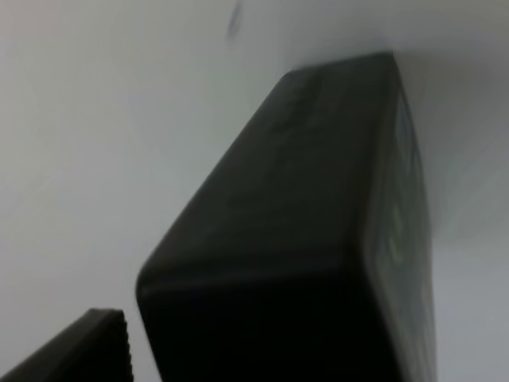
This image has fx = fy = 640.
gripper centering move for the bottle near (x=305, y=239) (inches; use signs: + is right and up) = [-0.3, 1.3]
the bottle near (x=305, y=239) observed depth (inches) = 3.4
